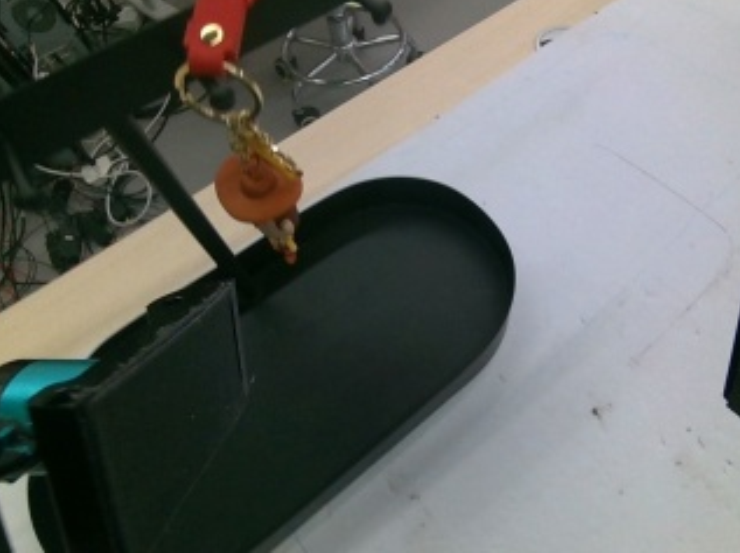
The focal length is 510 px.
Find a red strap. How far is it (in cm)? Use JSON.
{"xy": [215, 26], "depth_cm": 17.2}
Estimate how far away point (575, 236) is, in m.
0.355
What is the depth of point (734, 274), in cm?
33.4
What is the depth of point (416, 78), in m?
0.476
